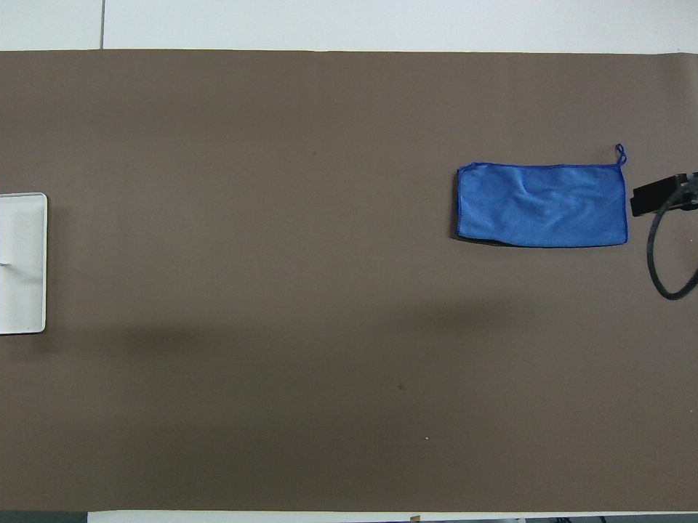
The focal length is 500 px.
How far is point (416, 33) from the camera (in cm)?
91.0
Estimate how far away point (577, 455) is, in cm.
81.8
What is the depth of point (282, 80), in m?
0.891
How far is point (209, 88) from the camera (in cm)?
88.9
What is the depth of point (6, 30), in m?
0.915
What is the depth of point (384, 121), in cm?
88.2
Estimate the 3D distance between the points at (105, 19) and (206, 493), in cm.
85.5
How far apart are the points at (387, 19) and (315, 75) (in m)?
0.174
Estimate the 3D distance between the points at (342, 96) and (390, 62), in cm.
10.6
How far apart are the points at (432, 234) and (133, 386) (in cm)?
57.1
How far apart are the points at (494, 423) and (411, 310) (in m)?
0.230
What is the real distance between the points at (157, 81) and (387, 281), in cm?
54.1
